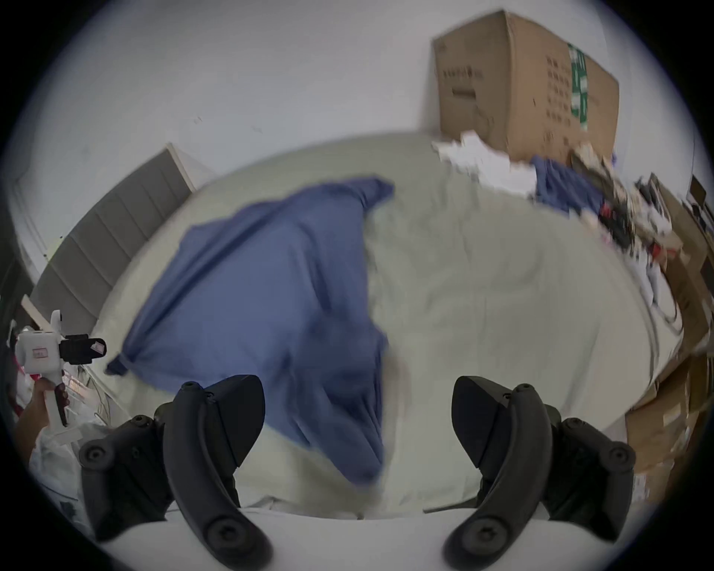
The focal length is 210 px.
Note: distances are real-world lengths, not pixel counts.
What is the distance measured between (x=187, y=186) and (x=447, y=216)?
1483mm

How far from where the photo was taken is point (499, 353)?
185 mm

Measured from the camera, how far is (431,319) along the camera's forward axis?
0.740 feet

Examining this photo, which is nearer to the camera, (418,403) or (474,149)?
(418,403)

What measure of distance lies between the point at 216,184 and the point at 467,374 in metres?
1.222

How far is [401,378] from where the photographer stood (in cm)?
19.2

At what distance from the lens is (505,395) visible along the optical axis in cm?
6.4

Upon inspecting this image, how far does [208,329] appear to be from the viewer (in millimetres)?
258

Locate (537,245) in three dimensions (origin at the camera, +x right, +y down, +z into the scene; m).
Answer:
(0.303, -0.068, 0.265)

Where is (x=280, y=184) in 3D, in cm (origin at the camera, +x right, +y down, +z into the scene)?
(-22.9, -30.7, 56.5)

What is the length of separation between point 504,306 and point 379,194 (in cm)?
30.5

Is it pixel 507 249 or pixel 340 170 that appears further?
pixel 340 170

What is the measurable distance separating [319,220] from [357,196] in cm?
9.1

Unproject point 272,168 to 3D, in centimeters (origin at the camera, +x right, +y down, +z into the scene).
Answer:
(-34.1, -47.9, 73.2)

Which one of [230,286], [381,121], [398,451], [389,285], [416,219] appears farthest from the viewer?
[381,121]

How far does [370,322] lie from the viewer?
234 mm

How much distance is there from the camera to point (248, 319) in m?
0.256

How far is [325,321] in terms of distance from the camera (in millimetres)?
238

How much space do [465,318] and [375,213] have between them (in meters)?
0.244

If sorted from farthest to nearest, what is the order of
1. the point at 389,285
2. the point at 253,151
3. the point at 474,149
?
the point at 253,151 → the point at 474,149 → the point at 389,285

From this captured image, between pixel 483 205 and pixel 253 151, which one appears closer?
pixel 483 205

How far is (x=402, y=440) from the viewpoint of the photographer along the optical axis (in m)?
0.155

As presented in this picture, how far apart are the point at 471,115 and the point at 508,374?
78.8cm
